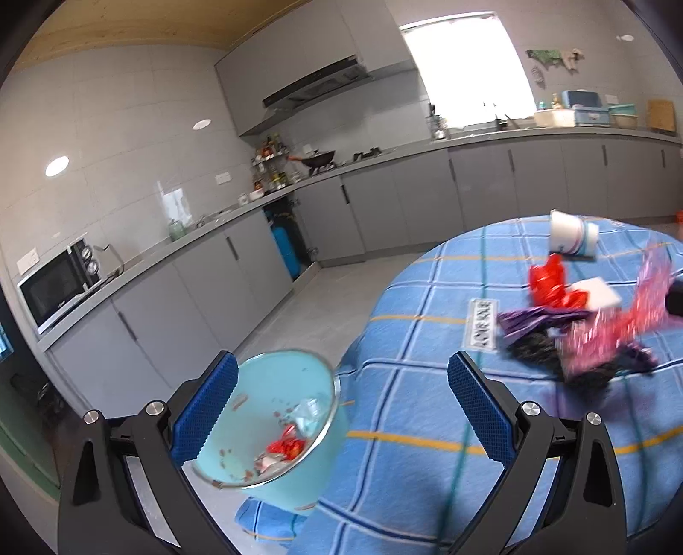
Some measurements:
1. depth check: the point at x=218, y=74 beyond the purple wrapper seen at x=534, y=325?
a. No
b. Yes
b.
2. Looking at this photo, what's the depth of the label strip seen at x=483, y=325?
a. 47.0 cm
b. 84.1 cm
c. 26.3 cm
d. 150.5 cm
c.
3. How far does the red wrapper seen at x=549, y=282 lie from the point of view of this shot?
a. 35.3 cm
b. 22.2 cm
b.
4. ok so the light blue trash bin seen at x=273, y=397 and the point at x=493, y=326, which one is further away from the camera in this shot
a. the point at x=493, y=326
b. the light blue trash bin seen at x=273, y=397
b.
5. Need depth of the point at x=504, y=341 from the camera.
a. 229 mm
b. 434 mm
a.
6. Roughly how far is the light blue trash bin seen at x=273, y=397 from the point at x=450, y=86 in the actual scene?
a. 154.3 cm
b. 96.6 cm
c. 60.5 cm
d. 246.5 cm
d.
